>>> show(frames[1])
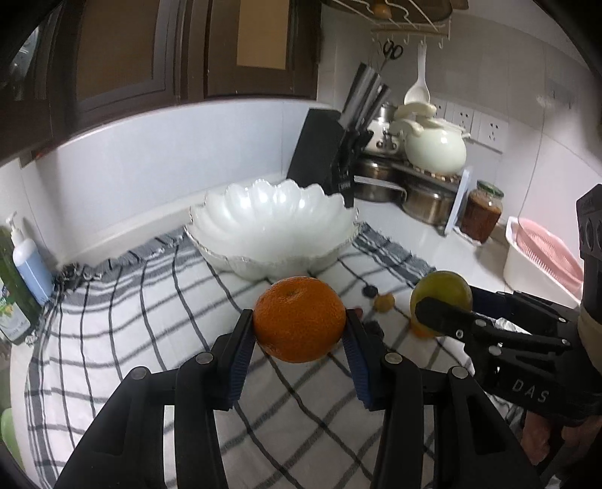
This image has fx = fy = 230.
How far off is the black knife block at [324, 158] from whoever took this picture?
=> 0.437 metres.
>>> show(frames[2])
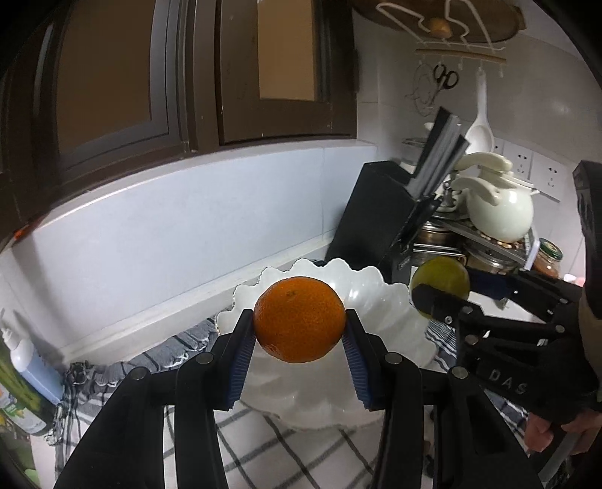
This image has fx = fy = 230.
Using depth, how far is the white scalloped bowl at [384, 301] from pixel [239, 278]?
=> 0.246 metres.
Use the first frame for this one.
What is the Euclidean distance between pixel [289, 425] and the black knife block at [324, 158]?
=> 0.447 metres.
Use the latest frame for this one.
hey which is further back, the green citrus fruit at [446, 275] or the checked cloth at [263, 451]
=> The checked cloth.
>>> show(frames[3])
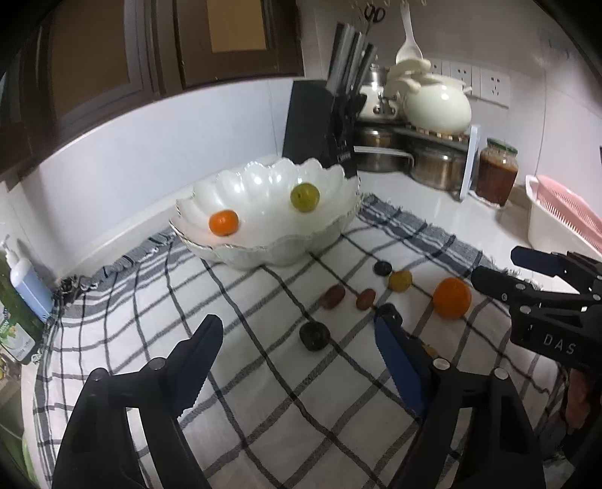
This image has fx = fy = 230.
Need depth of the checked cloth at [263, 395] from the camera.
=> 0.173 metres.
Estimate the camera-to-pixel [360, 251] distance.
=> 0.307 metres.
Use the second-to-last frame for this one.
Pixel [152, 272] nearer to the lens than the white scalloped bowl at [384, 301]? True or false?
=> True.
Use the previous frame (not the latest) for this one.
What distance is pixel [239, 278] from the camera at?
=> 0.394 metres.
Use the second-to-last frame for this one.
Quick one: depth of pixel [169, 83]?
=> 0.287 metres.
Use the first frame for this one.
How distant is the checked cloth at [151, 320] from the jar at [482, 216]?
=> 0.691 metres.
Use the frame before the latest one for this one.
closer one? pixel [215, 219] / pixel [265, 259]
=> Pixel [215, 219].
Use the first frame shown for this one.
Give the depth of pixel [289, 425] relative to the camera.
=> 0.176 metres.
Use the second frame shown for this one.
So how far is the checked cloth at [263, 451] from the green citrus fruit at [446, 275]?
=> 0.258 metres.
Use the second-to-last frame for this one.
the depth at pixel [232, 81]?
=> 0.296 metres.
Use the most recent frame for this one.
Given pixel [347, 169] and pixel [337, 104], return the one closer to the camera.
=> Pixel [337, 104].
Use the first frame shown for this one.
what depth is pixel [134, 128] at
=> 0.285 metres.
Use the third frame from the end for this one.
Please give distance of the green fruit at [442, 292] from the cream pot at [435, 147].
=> 0.416 metres.
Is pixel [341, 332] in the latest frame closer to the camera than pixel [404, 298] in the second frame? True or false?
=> True.
